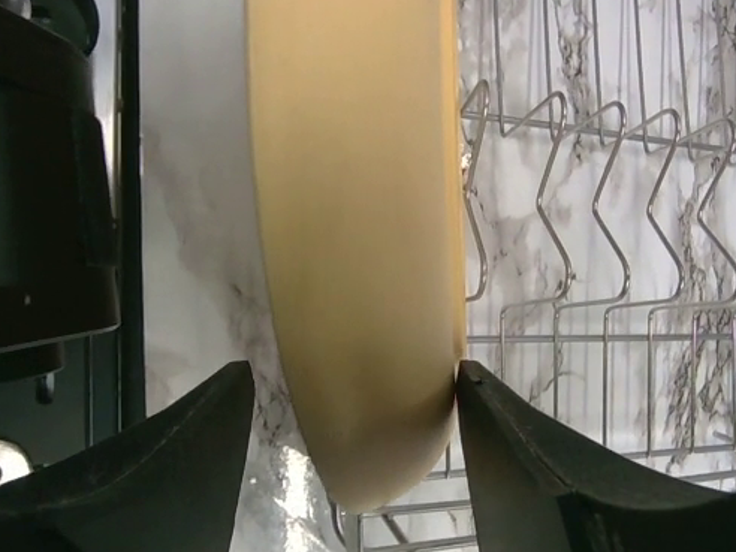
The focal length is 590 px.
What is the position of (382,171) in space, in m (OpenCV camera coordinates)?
(0.002, -0.017, 0.099)

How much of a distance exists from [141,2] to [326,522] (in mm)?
246

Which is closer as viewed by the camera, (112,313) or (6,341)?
(6,341)

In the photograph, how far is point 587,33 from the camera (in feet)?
1.068

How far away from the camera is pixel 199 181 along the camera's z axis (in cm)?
25.9

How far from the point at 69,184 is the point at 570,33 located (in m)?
0.285

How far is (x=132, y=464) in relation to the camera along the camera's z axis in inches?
3.32

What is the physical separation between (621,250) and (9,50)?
0.304 metres

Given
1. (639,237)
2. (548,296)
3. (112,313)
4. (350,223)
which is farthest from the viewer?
(639,237)

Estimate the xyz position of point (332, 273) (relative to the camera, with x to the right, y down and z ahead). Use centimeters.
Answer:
(-0.6, 0.0, 10.0)

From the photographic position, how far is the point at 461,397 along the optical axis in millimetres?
135

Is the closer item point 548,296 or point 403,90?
point 403,90

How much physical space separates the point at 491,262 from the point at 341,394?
0.681 feet

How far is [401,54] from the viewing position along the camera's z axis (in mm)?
98

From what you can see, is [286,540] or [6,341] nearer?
[6,341]

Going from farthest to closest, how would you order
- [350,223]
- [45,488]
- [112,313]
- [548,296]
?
[548,296], [112,313], [350,223], [45,488]

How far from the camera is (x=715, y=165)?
0.355 metres

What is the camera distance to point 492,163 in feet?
1.001

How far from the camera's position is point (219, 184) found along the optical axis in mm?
261

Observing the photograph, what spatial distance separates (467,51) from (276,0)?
9.17 inches

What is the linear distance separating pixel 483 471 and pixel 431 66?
7.7 cm

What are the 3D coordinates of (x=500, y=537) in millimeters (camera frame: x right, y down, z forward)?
(23, 45, 98)

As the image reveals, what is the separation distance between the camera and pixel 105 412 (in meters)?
0.243
